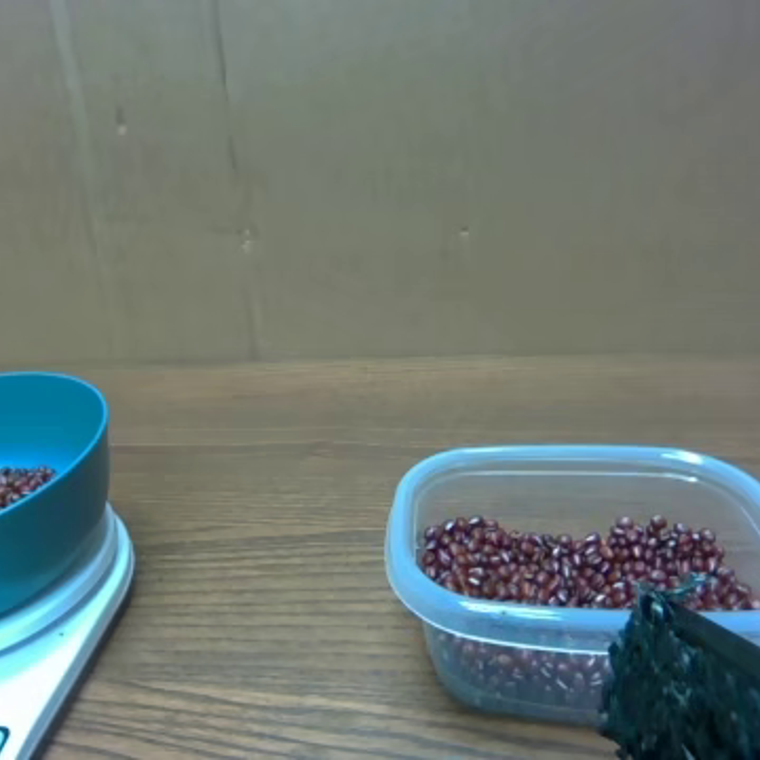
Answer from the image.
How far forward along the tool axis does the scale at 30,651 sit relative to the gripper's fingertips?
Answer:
16.1 cm
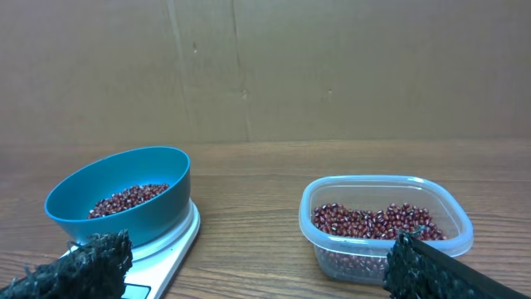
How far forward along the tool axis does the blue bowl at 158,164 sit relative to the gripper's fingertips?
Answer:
29.0 cm
